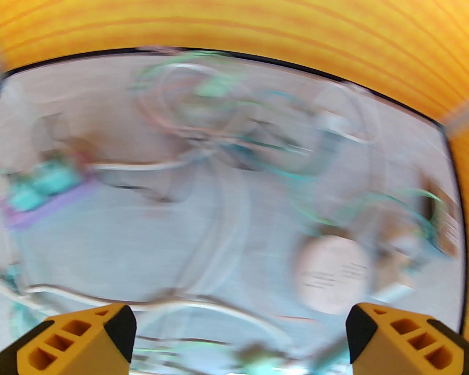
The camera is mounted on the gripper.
Question: How far from the tips of my gripper is the round beige socket located at (333, 274)? Use inches.
Answer: ~9 inches

